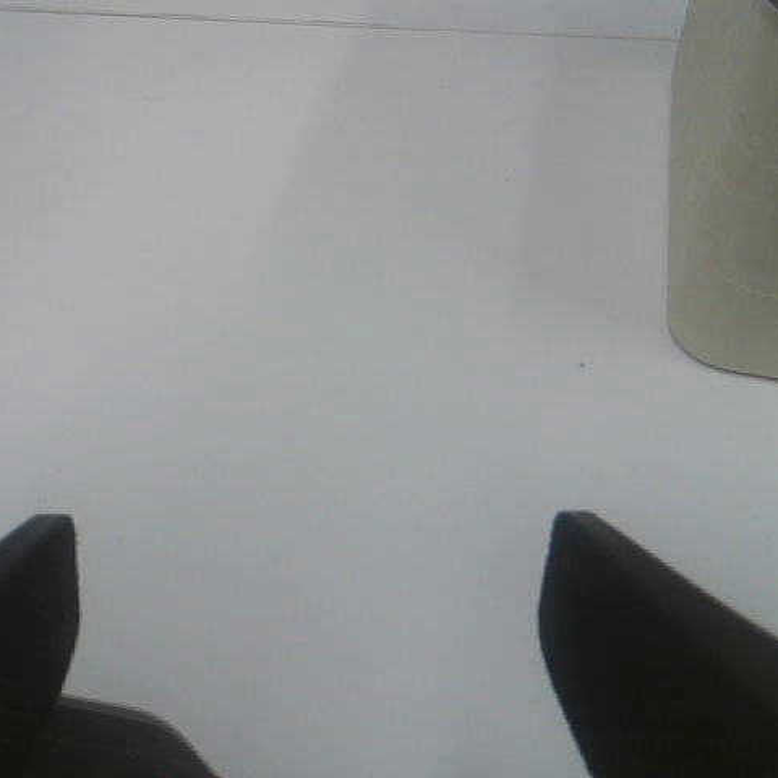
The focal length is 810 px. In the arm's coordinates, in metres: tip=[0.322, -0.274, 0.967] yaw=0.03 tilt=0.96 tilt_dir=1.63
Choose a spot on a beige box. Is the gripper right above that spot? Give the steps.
Beige box: at (746, 213)
Spot straight below the gripper: below the picture
Gap right in the picture: about 0.199 m
Gap up in the picture: about 0.222 m
Picture right, in the arm's axes = (cos(yaw), sin(yaw)) = (cos(0.03), sin(0.03)) = (1.000, 0.030)
Picture up, in the arm's axes = (-sin(yaw), cos(yaw)) = (-0.030, 1.000)
Move = gap right * picture right + gap up * picture up = 0.199 * (1.000, 0.030) + 0.222 * (-0.030, 1.000) = (0.192, 0.228) m
New position = tip + move = (0.322, -0.274) + (0.192, 0.228) = (0.514, -0.046) m
Distance to move = sqrt(0.192^2 + 0.228^2) = 0.298 m
Lined up (within 0.02 m)? 0.298 >= 0.02, so no
